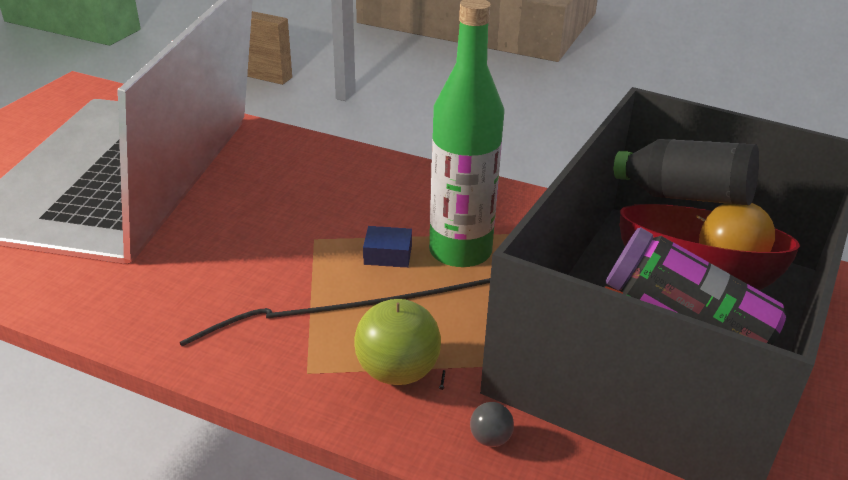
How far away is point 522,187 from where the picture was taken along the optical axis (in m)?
1.106

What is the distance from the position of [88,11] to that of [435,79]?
133.3 centimetres

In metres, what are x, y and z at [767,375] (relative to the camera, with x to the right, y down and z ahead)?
(0.261, 0.103, 0.628)

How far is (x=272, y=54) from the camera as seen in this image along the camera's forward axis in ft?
9.364

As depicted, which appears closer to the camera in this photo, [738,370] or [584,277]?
[738,370]

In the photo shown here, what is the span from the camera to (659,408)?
699mm

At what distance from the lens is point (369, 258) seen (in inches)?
37.68

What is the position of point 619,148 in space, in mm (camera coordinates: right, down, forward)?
(233, -109, 985)

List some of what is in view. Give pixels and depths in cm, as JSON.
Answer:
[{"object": "block", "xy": [387, 246], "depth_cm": 95.1}, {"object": "bottle", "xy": [466, 149], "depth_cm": 87.0}]

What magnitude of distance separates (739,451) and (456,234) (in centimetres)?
38.5

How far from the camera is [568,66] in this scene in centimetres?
309.0

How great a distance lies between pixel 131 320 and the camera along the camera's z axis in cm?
87.8

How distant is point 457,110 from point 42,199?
1.810 ft

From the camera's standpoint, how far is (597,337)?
0.693 m

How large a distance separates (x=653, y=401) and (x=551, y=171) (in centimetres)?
182.4

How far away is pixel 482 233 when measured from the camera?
94.3 centimetres

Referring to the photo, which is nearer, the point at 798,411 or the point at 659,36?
the point at 798,411

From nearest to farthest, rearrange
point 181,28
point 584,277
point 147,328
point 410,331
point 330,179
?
point 410,331
point 147,328
point 584,277
point 330,179
point 181,28
